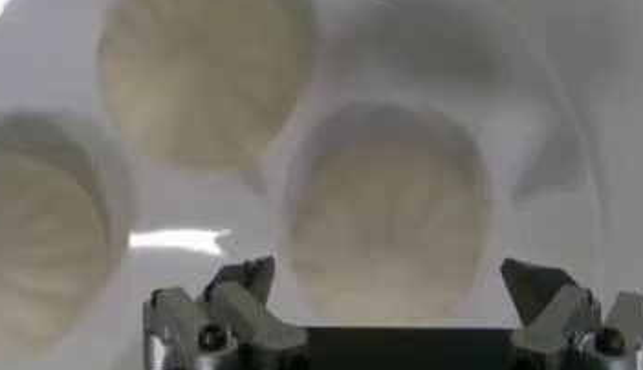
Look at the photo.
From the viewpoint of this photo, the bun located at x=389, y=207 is 26.6 centimeters away.
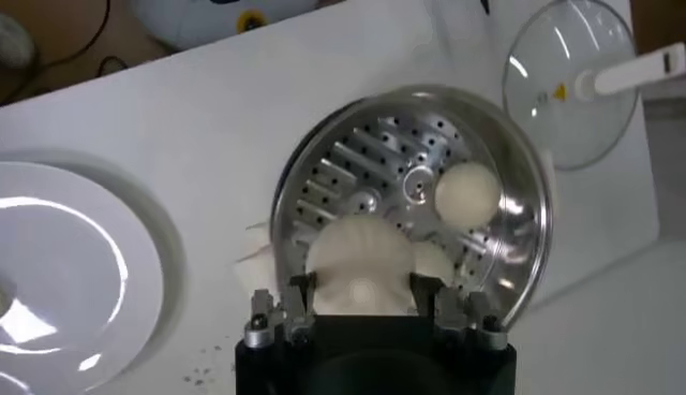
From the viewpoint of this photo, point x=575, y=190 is 66.0 centimeters away.
